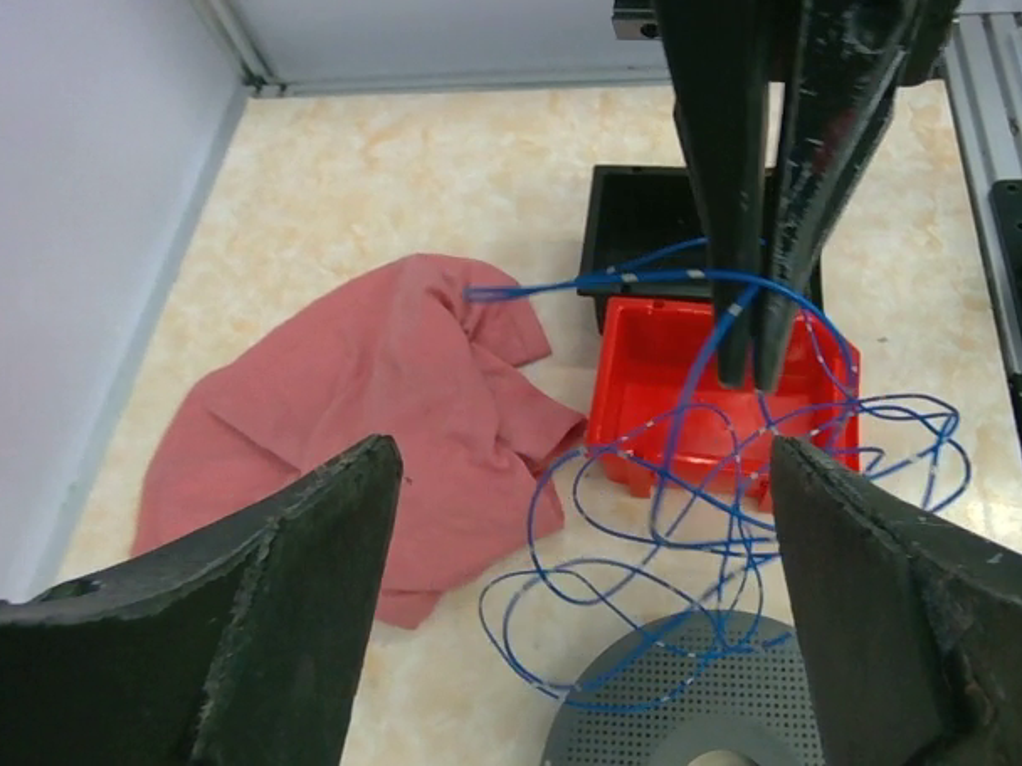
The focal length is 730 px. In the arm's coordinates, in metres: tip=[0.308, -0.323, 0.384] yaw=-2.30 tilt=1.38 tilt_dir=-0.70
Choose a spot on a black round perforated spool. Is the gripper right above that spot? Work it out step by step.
Black round perforated spool: pixel (740, 711)
Going straight down, the gripper lands at: (676, 656)
Error right in the picture ~ 0.032 m
Error up in the picture ~ -0.029 m
Picture right, in the arm's axes = (cos(yaw), sin(yaw)) = (cos(-2.30), sin(-2.30)) = (-0.666, -0.746)
Picture up, in the arm's axes = (-sin(yaw), cos(yaw)) = (0.746, -0.666)
Move = error right * picture right + error up * picture up = 0.032 * (-0.666, -0.746) + (-0.029) * (0.746, -0.666) = (-0.043, -0.005) m
New position = tip + move = (0.308, -0.323) + (-0.043, -0.005) = (0.265, -0.328) m
Distance to move = sqrt((-0.043)**2 + (-0.005)**2) = 0.043 m
Lined up (within 0.02 m)? 0.043 >= 0.02, so no
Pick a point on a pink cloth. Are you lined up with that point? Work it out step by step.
Pink cloth: pixel (394, 362)
Going straight down, the gripper lands at: (676, 656)
Error right in the picture ~ -0.196 m
Error up in the picture ~ 0.209 m
Picture right, in the arm's axes = (cos(yaw), sin(yaw)) = (cos(-2.30), sin(-2.30)) = (-0.666, -0.746)
Picture up, in the arm's axes = (-sin(yaw), cos(yaw)) = (0.746, -0.666)
Move = error right * picture right + error up * picture up = -0.196 * (-0.666, -0.746) + 0.209 * (0.746, -0.666) = (0.286, 0.007) m
New position = tip + move = (0.308, -0.323) + (0.286, 0.007) = (0.594, -0.316) m
Distance to move = sqrt(0.286**2 + 0.007**2) = 0.286 m
Lined up (within 0.02 m)? 0.286 >= 0.02, so no
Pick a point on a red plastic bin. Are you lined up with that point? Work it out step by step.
Red plastic bin: pixel (656, 328)
Going straight down, the gripper lands at: (676, 656)
Error right in the picture ~ -0.002 m
Error up in the picture ~ 0.221 m
Picture right, in the arm's axes = (cos(yaw), sin(yaw)) = (cos(-2.30), sin(-2.30)) = (-0.666, -0.746)
Picture up, in the arm's axes = (-sin(yaw), cos(yaw)) = (0.746, -0.666)
Move = error right * picture right + error up * picture up = -0.002 * (-0.666, -0.746) + 0.221 * (0.746, -0.666) = (0.166, -0.146) m
New position = tip + move = (0.308, -0.323) + (0.166, -0.146) = (0.474, -0.469) m
Distance to move = sqrt(0.166**2 + (-0.146)**2) = 0.221 m
Lined up (within 0.02 m)? 0.221 >= 0.02, so no
